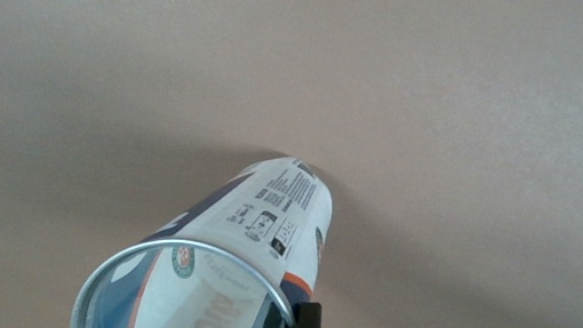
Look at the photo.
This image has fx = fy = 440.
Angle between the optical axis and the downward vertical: 9°
